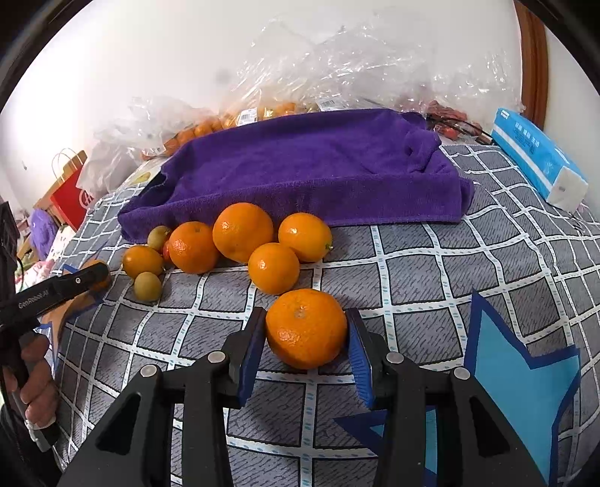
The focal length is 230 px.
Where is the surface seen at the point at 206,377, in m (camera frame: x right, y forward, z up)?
(-0.032, 0.063, -0.040)

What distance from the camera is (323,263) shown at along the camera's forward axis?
0.155 meters

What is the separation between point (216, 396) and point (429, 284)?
0.420ft

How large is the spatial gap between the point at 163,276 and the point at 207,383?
0.144m

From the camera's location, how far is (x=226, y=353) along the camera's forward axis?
0.253ft

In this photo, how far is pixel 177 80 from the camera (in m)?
0.382

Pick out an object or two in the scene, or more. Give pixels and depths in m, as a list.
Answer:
- purple towel (308, 169): 0.234 m

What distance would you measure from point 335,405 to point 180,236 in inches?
5.78

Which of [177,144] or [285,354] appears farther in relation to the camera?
[177,144]

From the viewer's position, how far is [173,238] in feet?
0.497

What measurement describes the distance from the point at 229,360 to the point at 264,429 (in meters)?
0.047

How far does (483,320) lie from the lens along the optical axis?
4.03 inches

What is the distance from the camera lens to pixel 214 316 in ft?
0.455

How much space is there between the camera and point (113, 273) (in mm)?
186

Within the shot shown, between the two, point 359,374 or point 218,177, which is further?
point 218,177

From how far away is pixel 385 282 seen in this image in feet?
0.439

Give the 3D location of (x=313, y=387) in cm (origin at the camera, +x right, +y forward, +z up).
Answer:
(0.4, 9.8, -6.4)

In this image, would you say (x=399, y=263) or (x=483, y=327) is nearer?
(x=483, y=327)
